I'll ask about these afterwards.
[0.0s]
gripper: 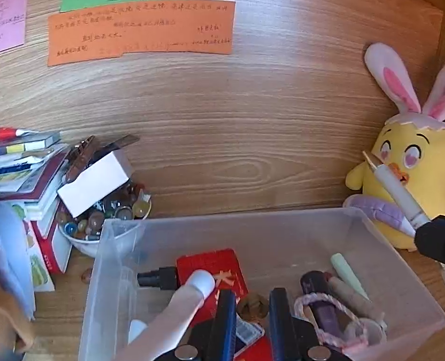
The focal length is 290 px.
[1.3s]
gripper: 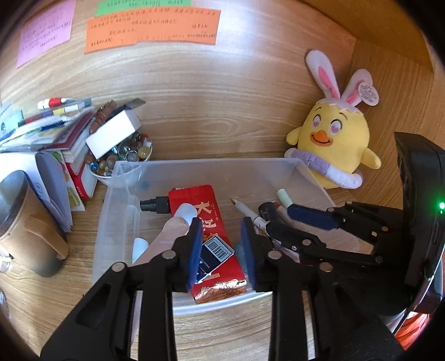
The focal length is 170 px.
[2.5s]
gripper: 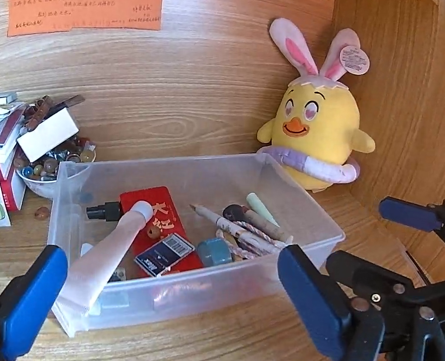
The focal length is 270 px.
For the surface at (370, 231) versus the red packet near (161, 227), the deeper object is the surface at (370, 231).
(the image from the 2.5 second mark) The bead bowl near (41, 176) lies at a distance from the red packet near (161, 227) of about 157 mm.
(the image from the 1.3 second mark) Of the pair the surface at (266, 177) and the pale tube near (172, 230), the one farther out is the surface at (266, 177).
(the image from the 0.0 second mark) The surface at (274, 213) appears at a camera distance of 266 mm.
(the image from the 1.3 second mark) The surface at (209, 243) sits 160 mm from the camera.
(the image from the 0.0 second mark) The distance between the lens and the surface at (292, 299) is 261 mm.
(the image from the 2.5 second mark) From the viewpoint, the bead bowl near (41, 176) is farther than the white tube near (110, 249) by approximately 86 mm.
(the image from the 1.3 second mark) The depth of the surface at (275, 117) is 325 mm.
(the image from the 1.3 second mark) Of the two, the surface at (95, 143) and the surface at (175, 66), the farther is the surface at (175, 66).
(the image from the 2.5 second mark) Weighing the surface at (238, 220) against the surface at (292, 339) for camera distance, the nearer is the surface at (292, 339).
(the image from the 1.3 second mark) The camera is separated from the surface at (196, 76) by 233 mm.
